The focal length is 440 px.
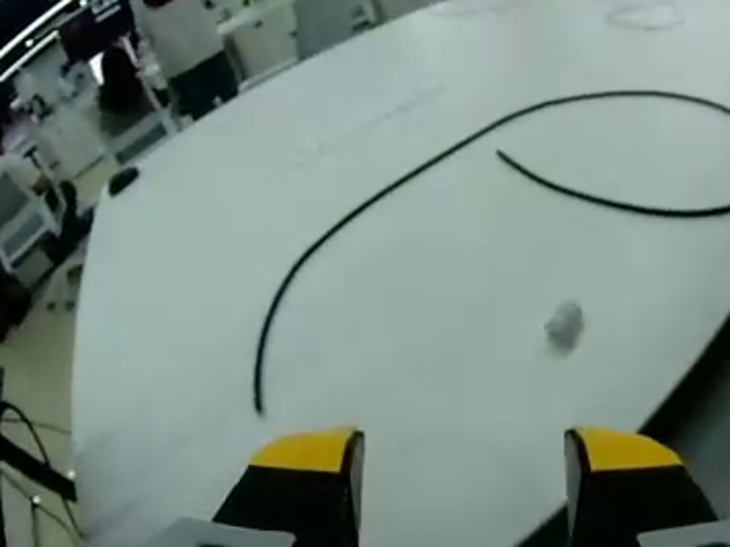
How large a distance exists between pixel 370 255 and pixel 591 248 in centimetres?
22.2

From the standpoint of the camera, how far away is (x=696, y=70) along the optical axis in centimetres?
48.2

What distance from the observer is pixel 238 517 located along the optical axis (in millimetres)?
74

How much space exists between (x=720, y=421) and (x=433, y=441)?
0.204 metres

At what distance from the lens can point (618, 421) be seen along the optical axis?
0.806 ft

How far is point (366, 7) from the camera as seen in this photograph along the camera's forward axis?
2.915 meters

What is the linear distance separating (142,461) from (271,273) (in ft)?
0.853

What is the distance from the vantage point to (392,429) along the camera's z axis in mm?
313

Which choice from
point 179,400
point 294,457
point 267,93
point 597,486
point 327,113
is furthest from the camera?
point 267,93

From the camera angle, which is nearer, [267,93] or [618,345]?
[618,345]

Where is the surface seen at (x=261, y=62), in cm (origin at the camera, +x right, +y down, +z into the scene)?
(-85.4, -155.3, 296.2)

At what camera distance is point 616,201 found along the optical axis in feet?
1.223

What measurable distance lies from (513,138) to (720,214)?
27.9cm

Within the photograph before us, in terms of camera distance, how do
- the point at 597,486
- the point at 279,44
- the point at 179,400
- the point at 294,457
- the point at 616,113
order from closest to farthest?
1. the point at 597,486
2. the point at 294,457
3. the point at 179,400
4. the point at 616,113
5. the point at 279,44

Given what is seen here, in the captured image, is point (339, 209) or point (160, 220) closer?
point (339, 209)

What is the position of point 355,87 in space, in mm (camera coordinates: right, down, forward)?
(-30, -375, 826)

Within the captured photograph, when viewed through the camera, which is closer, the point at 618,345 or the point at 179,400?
the point at 618,345

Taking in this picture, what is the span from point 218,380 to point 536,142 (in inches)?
17.95

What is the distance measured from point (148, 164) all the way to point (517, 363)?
1030 millimetres

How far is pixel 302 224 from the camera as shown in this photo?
54.0 cm

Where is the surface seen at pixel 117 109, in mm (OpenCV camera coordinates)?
(-1586, -934, 2238)

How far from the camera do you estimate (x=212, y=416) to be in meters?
0.383

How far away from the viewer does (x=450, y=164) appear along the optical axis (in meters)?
0.517
